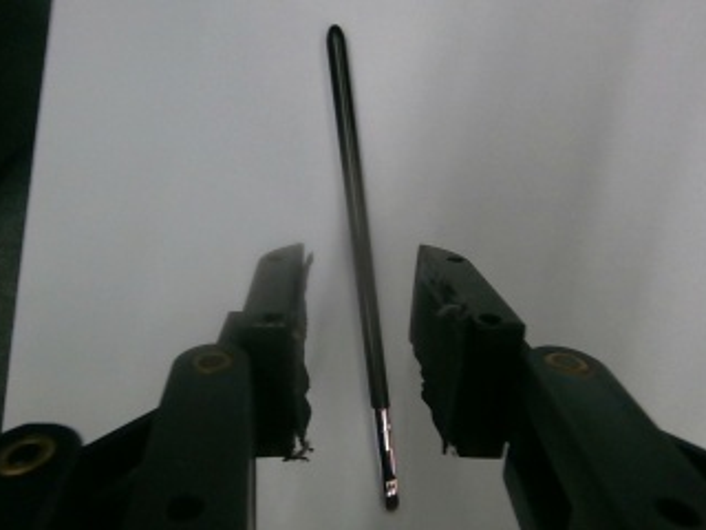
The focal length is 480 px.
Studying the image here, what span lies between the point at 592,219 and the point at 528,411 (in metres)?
0.10

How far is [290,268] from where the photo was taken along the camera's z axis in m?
0.10

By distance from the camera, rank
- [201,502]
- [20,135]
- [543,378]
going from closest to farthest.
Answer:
[201,502]
[543,378]
[20,135]

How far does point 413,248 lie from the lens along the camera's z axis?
0.15 meters

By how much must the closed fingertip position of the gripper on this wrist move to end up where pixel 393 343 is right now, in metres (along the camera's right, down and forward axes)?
(0.013, 0.018, 0.039)

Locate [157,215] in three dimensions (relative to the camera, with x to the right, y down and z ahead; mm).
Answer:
(-60, -15, 142)

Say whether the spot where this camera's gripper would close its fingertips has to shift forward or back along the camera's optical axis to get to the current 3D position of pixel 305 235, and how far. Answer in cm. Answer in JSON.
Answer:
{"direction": "forward", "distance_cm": 3.4}

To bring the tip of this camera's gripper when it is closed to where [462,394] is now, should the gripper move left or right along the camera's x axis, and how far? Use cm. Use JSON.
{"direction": "right", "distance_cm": 1.8}

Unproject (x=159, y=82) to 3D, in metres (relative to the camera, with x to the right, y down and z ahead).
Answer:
(-0.058, -0.054, 0.138)

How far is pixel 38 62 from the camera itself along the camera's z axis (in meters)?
0.16

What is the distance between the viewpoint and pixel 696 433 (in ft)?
0.54

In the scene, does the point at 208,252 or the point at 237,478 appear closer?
the point at 237,478

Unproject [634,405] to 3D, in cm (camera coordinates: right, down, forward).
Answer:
(3.7, 1.8, 6.6)

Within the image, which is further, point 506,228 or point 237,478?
point 506,228

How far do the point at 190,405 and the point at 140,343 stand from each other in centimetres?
9.5

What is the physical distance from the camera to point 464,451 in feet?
0.27

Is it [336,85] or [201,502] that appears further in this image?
[336,85]

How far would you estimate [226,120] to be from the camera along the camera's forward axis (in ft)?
0.46

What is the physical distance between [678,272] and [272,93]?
138mm

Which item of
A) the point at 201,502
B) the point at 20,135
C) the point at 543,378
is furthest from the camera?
the point at 20,135

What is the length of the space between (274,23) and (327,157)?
0.139 ft

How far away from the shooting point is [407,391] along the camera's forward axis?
154mm

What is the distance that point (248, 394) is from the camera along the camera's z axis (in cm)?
6.4

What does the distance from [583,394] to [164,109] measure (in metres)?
0.13

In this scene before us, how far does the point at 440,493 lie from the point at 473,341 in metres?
0.10

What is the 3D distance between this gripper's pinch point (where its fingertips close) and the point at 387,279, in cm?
3.9

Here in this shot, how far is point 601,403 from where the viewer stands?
6.5 cm
